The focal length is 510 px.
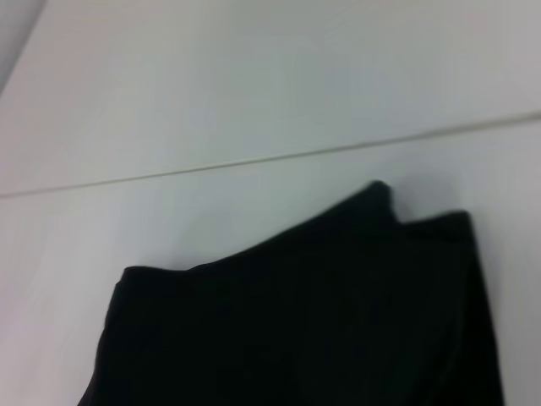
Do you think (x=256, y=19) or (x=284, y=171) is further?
(x=256, y=19)

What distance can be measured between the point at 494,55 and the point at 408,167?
0.09 metres

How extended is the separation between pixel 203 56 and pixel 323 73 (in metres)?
0.15

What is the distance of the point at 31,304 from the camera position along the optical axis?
45.8 centimetres

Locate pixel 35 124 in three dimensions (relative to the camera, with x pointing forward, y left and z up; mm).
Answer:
(634, 295, 98)

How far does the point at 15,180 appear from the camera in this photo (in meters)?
0.59

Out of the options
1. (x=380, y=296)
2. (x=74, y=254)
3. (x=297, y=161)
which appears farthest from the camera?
(x=74, y=254)

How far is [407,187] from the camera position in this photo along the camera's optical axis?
319 millimetres

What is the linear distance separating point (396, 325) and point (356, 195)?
0.298 ft

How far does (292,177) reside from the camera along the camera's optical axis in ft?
1.22

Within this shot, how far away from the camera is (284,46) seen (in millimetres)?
449

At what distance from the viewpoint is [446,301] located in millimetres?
265

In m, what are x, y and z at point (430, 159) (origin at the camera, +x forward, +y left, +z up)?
(0.320, -0.097, 0.028)

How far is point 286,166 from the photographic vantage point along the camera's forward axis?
381mm

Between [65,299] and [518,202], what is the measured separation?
356 mm

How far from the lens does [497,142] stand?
30.2cm

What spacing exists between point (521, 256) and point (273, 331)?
0.14 m

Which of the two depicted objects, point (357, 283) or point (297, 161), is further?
point (297, 161)

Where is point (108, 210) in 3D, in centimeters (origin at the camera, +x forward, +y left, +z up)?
(46.9, 15.2, -0.5)

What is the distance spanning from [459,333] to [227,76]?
31.4 cm

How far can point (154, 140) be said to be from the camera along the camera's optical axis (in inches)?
19.09

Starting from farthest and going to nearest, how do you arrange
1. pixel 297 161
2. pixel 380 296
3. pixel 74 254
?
pixel 74 254, pixel 297 161, pixel 380 296

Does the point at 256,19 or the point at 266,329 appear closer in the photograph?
the point at 266,329
